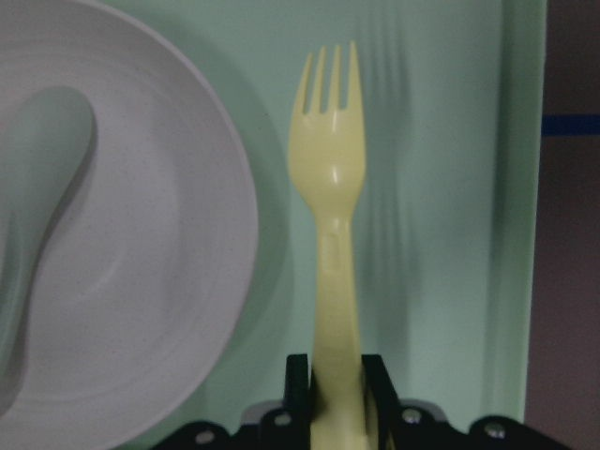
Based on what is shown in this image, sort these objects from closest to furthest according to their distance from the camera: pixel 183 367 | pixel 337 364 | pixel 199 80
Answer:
pixel 337 364 → pixel 199 80 → pixel 183 367

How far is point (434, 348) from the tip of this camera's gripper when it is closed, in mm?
67

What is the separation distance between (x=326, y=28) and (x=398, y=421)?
16.8 centimetres

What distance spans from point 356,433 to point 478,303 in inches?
3.92

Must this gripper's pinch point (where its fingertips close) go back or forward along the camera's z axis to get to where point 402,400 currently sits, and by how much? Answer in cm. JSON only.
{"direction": "back", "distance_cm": 3.9}

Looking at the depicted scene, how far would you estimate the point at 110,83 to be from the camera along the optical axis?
19.4cm

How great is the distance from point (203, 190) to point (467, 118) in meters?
0.127

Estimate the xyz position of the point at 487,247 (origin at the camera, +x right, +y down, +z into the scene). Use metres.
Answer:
(0.087, 0.010, 0.204)

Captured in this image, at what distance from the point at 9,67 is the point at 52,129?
34 mm

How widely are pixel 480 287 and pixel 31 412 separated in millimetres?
219

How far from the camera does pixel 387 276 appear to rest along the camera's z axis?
0.670 ft

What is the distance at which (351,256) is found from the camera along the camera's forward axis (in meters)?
0.152

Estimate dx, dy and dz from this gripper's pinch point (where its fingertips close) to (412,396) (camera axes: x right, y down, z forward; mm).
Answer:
(40, 23, 45)

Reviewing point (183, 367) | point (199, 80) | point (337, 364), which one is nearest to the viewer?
point (337, 364)

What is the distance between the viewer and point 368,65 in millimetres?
202

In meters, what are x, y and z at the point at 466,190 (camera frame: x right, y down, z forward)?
(0.077, -0.017, 0.203)

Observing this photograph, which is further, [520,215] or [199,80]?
[520,215]

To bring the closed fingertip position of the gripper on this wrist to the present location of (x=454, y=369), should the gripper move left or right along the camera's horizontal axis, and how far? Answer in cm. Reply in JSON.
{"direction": "right", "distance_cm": 6.0}

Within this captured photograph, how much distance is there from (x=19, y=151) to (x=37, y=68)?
0.038 metres

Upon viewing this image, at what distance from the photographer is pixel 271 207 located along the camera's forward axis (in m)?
0.203

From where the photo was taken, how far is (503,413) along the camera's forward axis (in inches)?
7.94

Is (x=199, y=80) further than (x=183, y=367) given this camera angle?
No

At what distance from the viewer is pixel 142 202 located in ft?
0.663

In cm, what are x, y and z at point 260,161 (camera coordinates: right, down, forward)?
(-1.9, -3.0, 20.3)

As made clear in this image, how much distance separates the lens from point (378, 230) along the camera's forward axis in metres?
0.204

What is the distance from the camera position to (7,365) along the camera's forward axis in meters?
0.203

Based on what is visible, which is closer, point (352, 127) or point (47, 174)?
point (352, 127)
